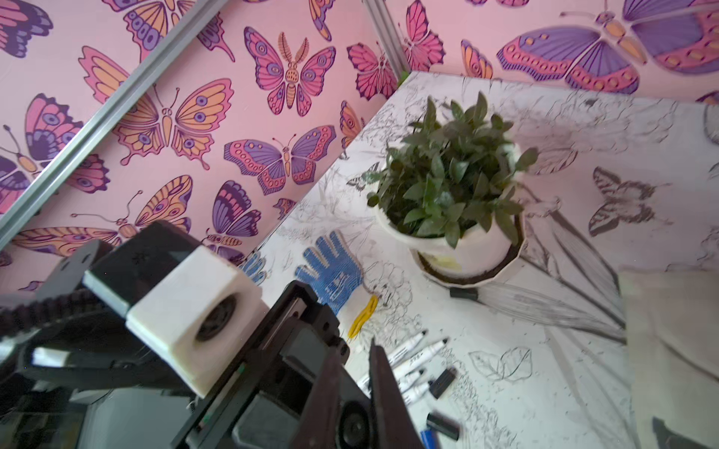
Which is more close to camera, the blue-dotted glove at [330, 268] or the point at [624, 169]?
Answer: The point at [624, 169].
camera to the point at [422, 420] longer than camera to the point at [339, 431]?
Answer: Yep.
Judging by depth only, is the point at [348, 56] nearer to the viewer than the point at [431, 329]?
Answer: Nope.
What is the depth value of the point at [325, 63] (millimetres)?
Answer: 635 millimetres.
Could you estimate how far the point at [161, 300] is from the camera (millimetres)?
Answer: 80 millimetres.
